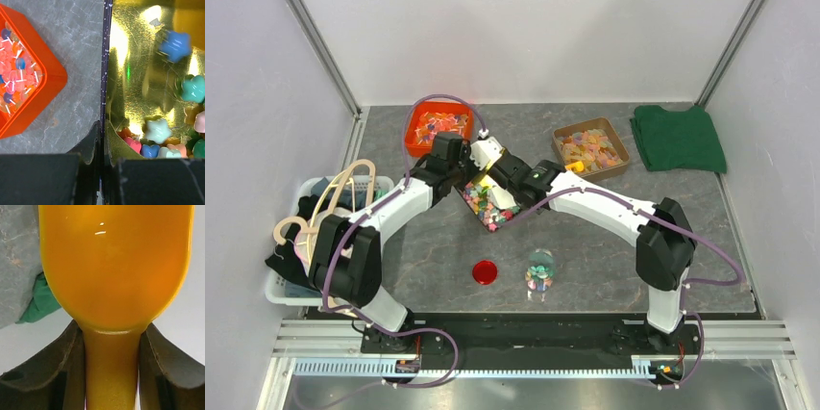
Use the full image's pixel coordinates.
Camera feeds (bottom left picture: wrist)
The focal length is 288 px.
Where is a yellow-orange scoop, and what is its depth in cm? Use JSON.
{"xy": [114, 213], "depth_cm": 9.0}
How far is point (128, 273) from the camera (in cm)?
9.7
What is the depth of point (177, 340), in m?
0.73
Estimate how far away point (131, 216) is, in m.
0.09
